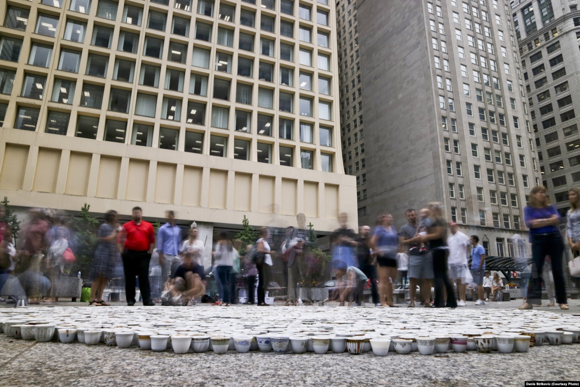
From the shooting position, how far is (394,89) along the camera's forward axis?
5162cm

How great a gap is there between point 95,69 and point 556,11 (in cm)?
7392

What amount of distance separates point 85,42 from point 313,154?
2009 cm

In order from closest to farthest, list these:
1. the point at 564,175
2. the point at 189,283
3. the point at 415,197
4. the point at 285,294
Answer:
the point at 189,283
the point at 285,294
the point at 415,197
the point at 564,175

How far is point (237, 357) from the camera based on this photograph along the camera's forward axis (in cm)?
208

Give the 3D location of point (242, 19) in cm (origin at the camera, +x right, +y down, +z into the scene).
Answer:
(-440, -1612, 3459)

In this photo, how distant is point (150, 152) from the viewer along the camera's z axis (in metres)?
27.8

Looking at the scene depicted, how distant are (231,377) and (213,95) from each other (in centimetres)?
3228

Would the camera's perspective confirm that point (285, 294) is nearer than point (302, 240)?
No

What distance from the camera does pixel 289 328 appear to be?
299 centimetres

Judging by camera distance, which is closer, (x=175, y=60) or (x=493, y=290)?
(x=493, y=290)

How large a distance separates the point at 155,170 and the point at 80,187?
5.07 metres

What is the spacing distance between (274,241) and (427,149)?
1554 inches

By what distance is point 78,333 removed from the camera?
2592 mm

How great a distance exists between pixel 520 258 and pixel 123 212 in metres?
23.8

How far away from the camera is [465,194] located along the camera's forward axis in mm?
44656

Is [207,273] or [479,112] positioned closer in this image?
[207,273]

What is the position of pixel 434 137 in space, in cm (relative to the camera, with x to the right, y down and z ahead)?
(1731, -671, 4491)

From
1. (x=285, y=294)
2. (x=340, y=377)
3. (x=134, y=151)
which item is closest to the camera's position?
(x=340, y=377)

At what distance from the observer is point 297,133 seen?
1298 inches

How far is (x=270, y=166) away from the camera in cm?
3098

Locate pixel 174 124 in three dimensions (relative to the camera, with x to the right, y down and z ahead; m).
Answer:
(-9.11, -5.42, 29.52)

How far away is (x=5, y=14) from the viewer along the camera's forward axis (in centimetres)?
2748
